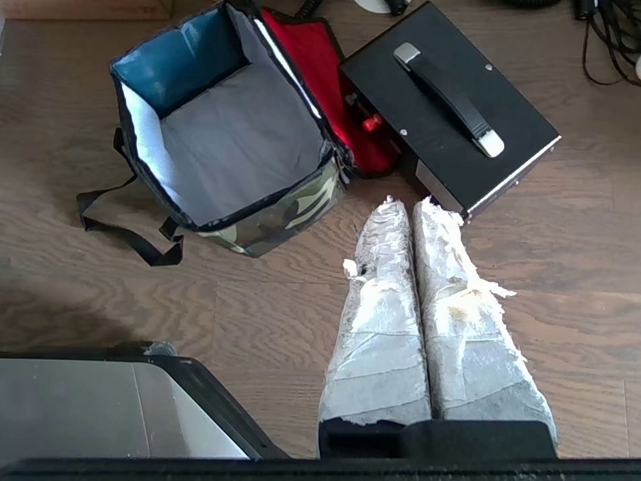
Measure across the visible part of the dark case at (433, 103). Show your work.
True size ~ 27.5 cm
Edges: (372, 40), (511, 185)
Size in pixels = sqrt((511 - 372)**2 + (185 - 40)**2) = 201 px
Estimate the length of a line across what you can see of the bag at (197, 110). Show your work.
True size ~ 33.5 cm
Edges: (160, 33), (267, 251)
Size in pixels = sqrt((267 - 160)**2 + (251 - 33)**2) = 243 px
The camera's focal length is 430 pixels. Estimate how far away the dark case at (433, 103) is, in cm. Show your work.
Distance = focal length * true size / size in pixels = 430 * 27.5 / 201 = 58.8 cm
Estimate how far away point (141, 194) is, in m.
0.705
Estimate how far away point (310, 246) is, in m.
0.680
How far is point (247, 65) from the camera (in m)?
0.732
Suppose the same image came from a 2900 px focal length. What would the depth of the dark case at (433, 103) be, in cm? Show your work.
Distance = focal length * true size / size in pixels = 2900 * 27.5 / 201 = 396.8 cm
